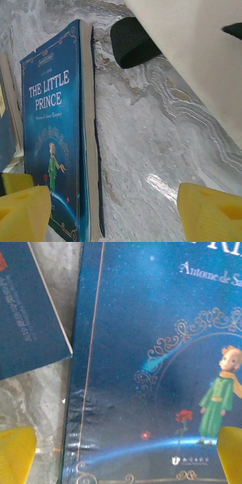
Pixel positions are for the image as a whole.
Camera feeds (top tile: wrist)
For the tool tip to get to the black strap seen at (134, 42), move it 1cm to the right, 6cm up and 8cm forward.
